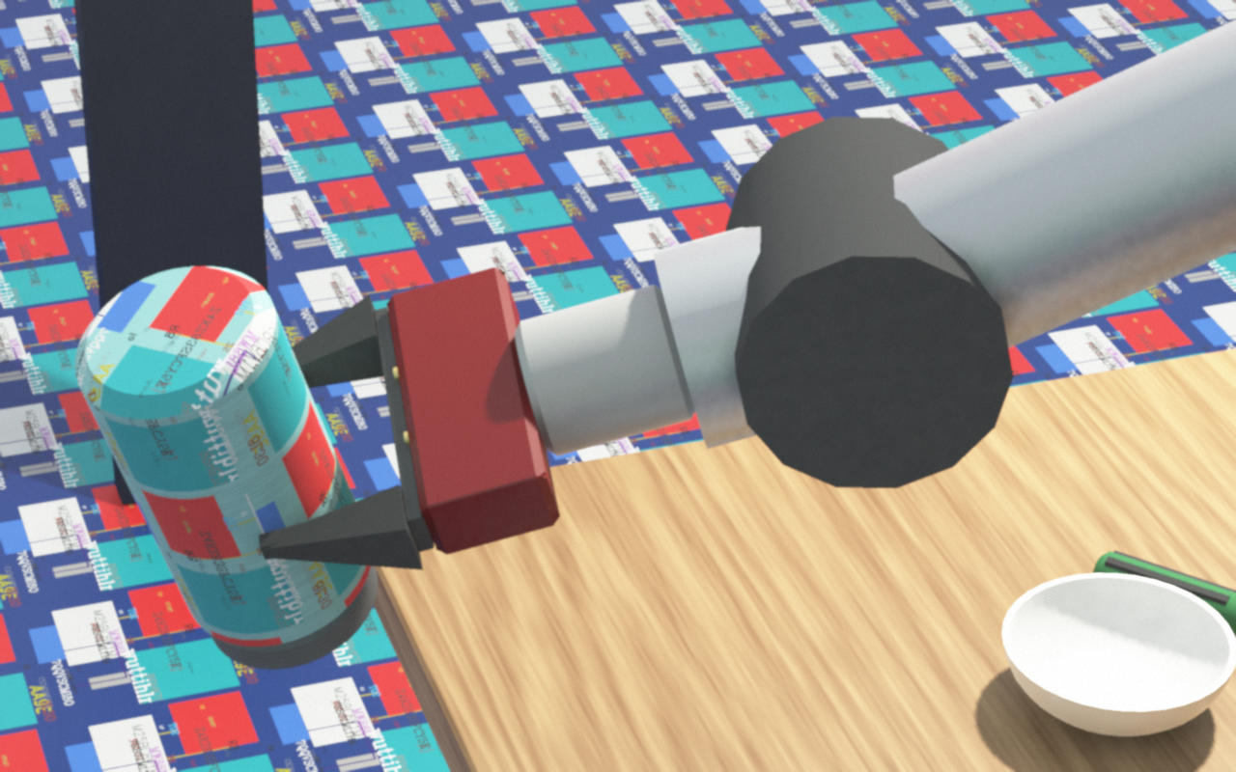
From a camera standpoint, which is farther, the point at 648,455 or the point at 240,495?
the point at 648,455

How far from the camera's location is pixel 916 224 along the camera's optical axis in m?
1.158

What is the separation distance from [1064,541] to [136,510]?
1437 mm

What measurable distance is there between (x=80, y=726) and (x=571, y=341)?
149.6 centimetres

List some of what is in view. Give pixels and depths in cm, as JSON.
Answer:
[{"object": "bowl", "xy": [1118, 652], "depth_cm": 148.5}]

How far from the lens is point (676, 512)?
1587mm

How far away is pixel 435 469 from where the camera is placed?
1.174 m

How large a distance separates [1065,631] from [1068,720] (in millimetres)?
72

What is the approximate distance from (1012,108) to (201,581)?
7.953 feet

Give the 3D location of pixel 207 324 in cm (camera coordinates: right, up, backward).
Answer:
(-14.5, 2.2, -115.7)

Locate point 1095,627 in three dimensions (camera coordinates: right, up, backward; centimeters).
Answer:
(21.7, -11.0, -149.0)

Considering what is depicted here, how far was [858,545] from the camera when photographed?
5.132 ft

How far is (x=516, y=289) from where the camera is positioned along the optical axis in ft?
10.468

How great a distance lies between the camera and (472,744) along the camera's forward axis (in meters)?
1.431

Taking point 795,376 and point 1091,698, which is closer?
point 795,376

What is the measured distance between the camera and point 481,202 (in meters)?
3.342

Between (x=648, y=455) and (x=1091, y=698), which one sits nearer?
(x=1091, y=698)

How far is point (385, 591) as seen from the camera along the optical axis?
1533mm
